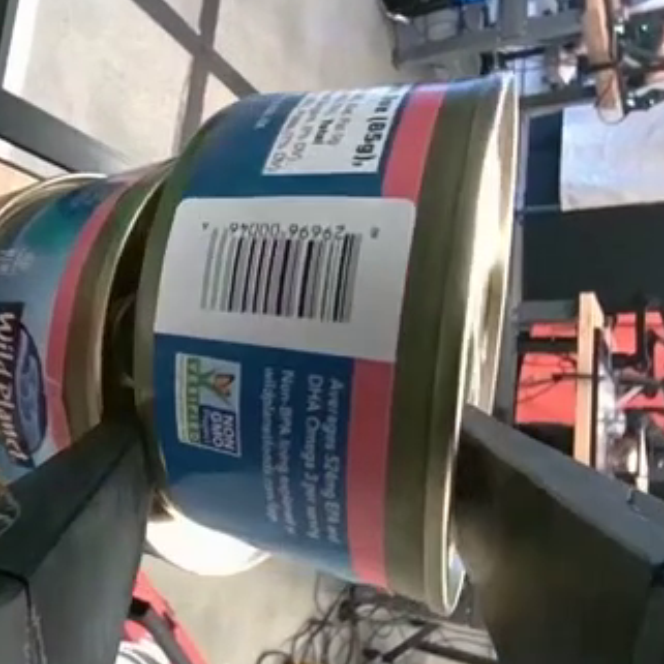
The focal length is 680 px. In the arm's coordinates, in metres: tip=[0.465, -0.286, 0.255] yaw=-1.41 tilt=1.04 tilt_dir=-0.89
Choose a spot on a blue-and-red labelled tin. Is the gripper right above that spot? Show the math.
Blue-and-red labelled tin: at (311, 311)
Spot straight below the gripper: (119, 430)
Error right in the image ≈ -0.022 m (measured in the arm's xy plane; from this camera angle, the point appears right of the landing spot)
Error up in the image ≈ 0.019 m
Image right, in the arm's axes = (cos(yaw), sin(yaw)) = (cos(-1.41), sin(-1.41)) = (0.160, -0.987)
Image up, in the arm's axes = (-sin(yaw), cos(yaw)) = (0.987, 0.160)
Move = error right × image right + error up × image up = -0.022 × (0.160, -0.987) + 0.019 × (0.987, 0.160) = (0.015, 0.025) m
Target = tip + move = (0.465, -0.286) + (0.015, 0.025) = (0.480, -0.261) m
Distance to move = √(0.015² + 0.025²) = 0.029 m
Lined up (within 0.02 m)? 0.029 ≥ 0.02, so no
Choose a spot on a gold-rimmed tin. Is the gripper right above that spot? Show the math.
Gold-rimmed tin: at (23, 375)
Spot straight below the gripper: (119, 430)
Error right in the image ≈ -0.023 m
Error up in the image ≈ 0.011 m
Image right, in the arm's axes = (cos(yaw), sin(yaw)) = (cos(-1.41), sin(-1.41)) = (0.160, -0.987)
Image up, in the arm's axes = (-sin(yaw), cos(yaw)) = (0.987, 0.160)
Move = error right × image right + error up × image up = -0.023 × (0.160, -0.987) + 0.011 × (0.987, 0.160) = (0.007, 0.024) m
Target = tip + move = (0.465, -0.286) + (0.007, 0.024) = (0.472, -0.262) m
Distance to move = √(0.007² + 0.024²) = 0.025 m
Lined up (within 0.02 m)? 0.025 ≥ 0.02, so no
